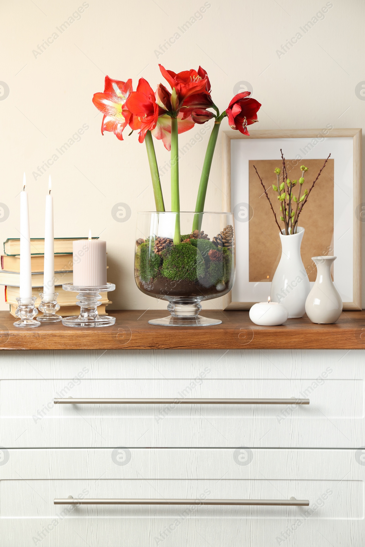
1. Does the small beige vase at (323, 294) surpass 20 centimeters in width?
(a) No
(b) Yes
a
2. Estimate the glass candle holder at (88, 306)'s real width, not how big it looks in the image.
(a) 17.6 centimeters
(b) 10.6 centimeters
b
3. If you measured the metal drawer handle at (180, 401) with a tape, what would you get along its longest side?
(a) 46.9 centimeters
(b) 91.4 centimeters
a
